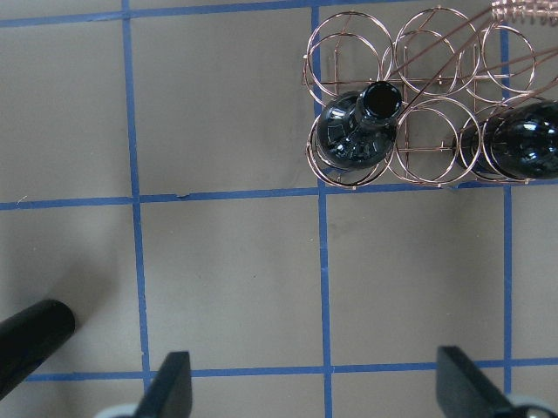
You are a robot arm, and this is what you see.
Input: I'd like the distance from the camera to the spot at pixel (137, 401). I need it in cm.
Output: It's roughly 54.8 cm from the lens.
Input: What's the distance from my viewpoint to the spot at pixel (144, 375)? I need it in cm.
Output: Approximately 54.5 cm.
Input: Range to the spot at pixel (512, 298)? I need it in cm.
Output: It's about 52.4 cm away.
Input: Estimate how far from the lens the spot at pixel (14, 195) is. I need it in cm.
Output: Close to 53.4 cm.
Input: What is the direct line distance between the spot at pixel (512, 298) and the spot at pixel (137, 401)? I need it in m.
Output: They're about 0.520 m apart.
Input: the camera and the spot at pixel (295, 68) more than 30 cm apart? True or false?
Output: true
